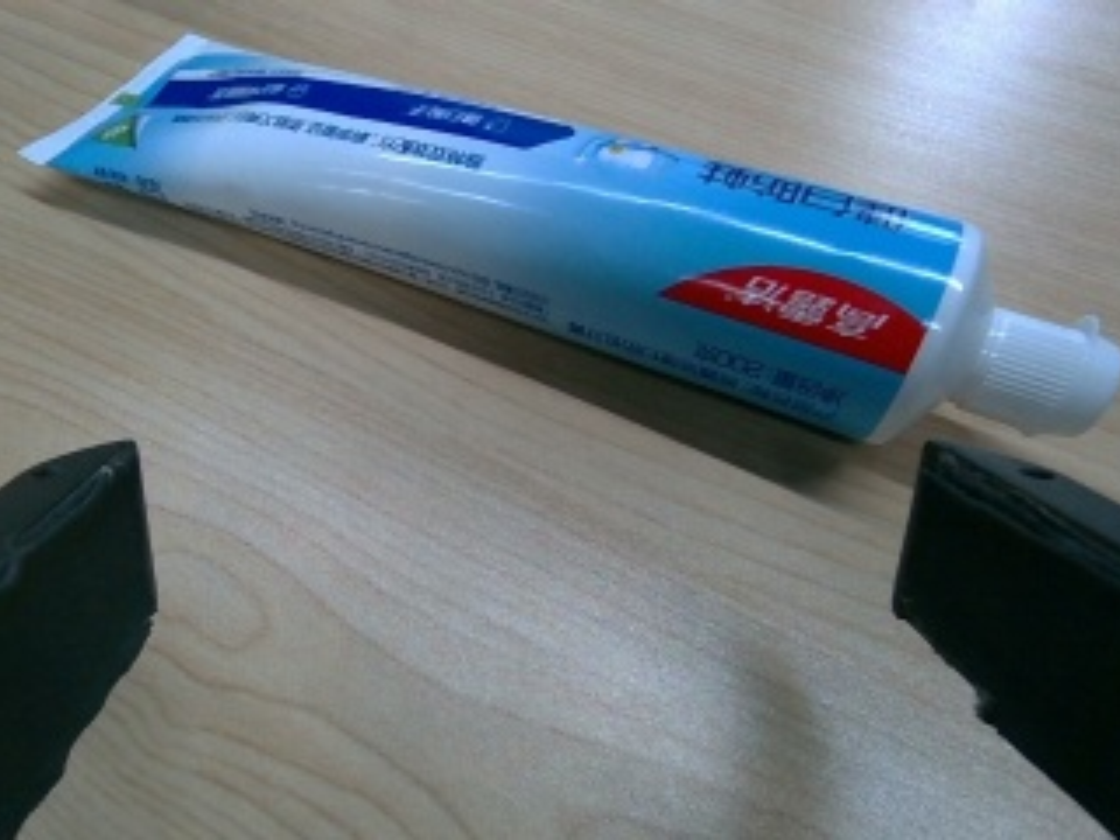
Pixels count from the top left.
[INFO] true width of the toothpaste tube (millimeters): 36
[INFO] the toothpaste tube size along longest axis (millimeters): 209
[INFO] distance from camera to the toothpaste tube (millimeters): 130
